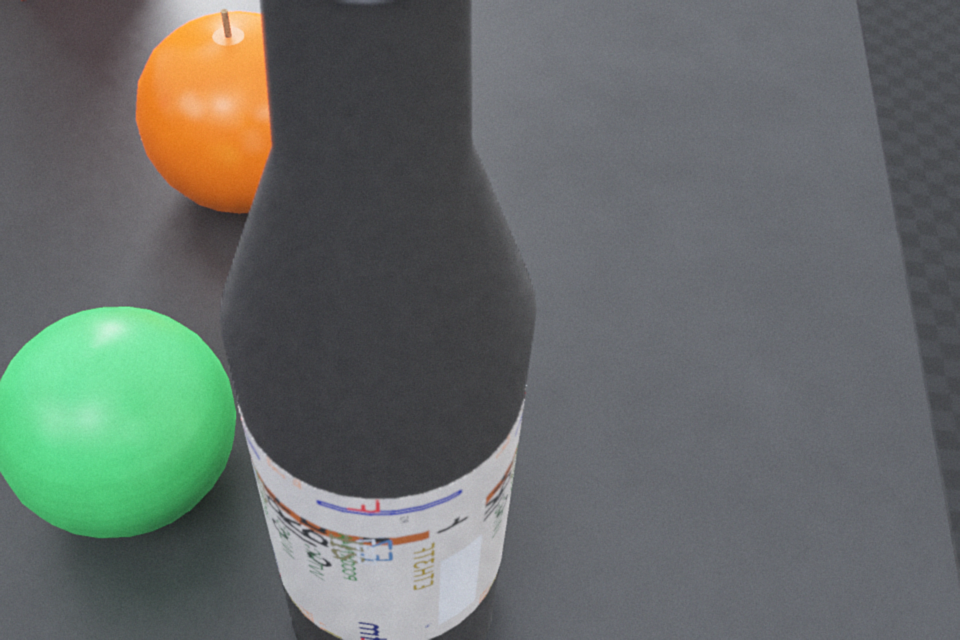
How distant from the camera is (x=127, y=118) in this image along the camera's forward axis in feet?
1.405

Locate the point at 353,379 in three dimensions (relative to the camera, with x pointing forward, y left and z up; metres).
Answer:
(0.170, 0.021, -0.010)

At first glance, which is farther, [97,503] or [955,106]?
[955,106]

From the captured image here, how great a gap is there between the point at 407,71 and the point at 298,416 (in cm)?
6.8

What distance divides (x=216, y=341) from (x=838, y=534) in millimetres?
218

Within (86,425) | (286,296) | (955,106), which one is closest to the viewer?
(286,296)

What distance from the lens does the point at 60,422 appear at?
0.865ft

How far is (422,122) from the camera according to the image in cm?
14.4

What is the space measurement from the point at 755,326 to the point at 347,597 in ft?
0.667

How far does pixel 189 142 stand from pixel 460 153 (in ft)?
0.719

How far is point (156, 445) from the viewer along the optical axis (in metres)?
0.270

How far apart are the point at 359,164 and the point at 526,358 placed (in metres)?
0.060

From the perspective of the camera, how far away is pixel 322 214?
0.509ft

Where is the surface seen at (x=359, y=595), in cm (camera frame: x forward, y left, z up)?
(22.9, 2.7, -6.2)

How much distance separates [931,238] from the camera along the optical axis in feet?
4.203

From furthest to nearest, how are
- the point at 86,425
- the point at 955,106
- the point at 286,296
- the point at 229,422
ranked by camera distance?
the point at 955,106, the point at 229,422, the point at 86,425, the point at 286,296

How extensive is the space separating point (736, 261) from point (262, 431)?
250 mm

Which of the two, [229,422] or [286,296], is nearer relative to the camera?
[286,296]

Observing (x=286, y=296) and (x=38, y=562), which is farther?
(x=38, y=562)

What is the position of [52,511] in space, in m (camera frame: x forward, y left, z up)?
(0.273, 0.115, -0.051)

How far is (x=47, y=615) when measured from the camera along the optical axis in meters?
0.294

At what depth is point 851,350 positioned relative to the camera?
369mm

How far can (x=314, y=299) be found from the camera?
0.163 m
